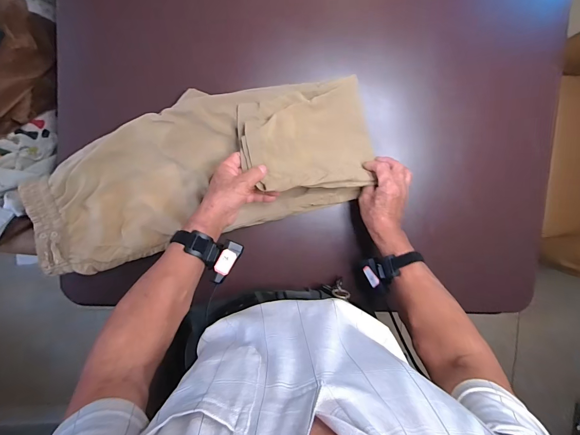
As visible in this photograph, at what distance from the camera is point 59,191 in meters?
0.554

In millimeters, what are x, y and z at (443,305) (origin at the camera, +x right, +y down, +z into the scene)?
(225, 129, 468)

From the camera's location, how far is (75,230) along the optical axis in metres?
0.571

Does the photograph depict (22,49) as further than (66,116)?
Yes

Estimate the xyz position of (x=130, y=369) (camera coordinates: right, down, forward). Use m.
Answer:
(-0.187, 0.180, 0.377)

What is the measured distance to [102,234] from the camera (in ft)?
1.894

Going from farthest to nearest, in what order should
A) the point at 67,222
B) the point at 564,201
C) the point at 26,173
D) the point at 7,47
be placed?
the point at 564,201 > the point at 26,173 > the point at 7,47 > the point at 67,222

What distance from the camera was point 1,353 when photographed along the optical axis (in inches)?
56.56

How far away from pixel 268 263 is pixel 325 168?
0.696ft

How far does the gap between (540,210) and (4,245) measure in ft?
3.874

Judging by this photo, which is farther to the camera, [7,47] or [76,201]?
[7,47]

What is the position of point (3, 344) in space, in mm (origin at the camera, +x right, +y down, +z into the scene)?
(-1298, 576, 1448)

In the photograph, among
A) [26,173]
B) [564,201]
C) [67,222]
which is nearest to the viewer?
[67,222]

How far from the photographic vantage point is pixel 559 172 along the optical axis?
140.9cm

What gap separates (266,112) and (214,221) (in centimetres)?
22.8

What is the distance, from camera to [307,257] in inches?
25.27

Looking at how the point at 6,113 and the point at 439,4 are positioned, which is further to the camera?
the point at 439,4

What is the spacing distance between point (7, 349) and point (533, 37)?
86.22 inches

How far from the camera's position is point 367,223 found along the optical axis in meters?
0.573

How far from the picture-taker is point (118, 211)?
58.2cm

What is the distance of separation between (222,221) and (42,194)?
32.4 cm

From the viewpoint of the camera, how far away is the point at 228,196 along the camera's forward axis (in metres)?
0.500

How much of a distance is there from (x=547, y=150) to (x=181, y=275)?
2.505 ft
